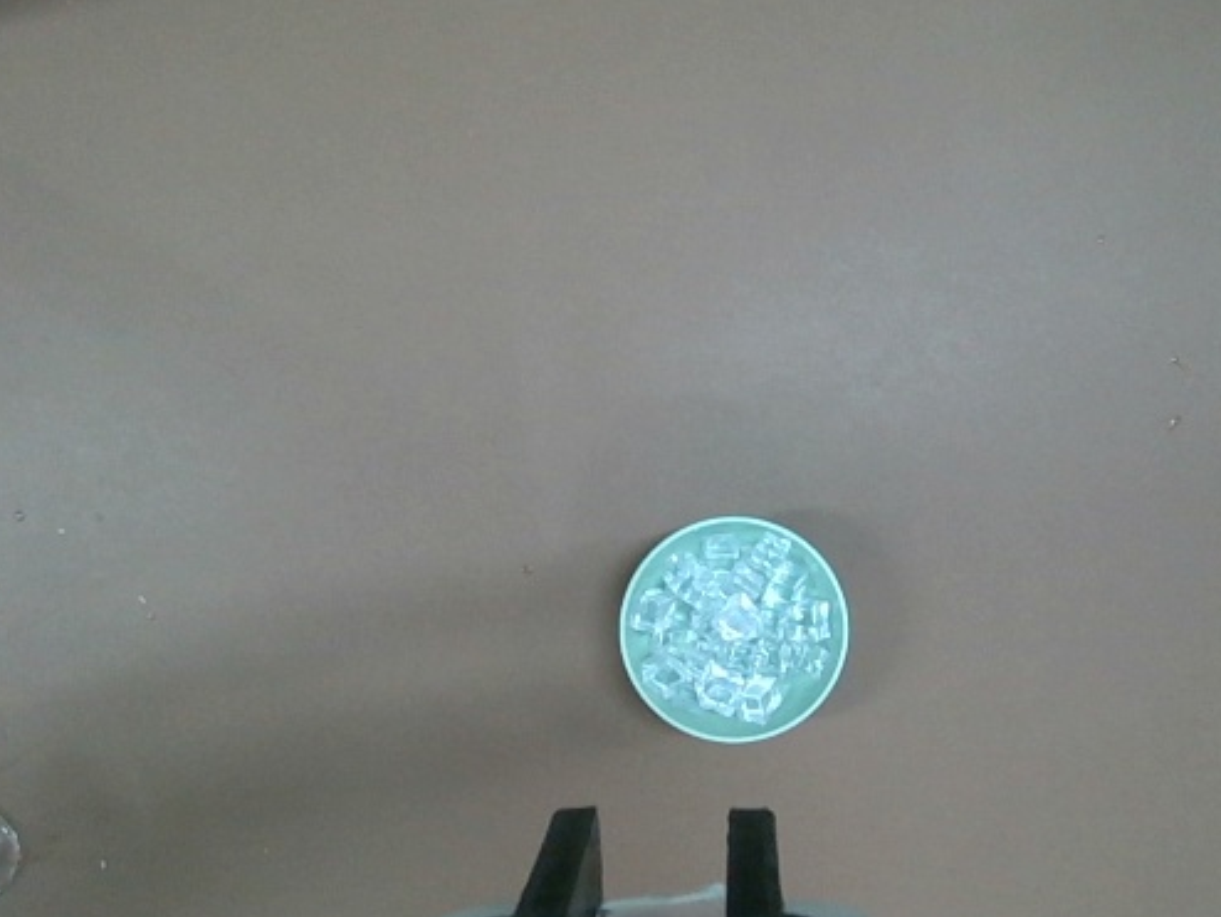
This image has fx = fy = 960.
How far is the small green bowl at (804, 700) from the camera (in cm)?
56.4
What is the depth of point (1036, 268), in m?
0.594
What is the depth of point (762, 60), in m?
0.585
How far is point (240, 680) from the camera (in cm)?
61.7
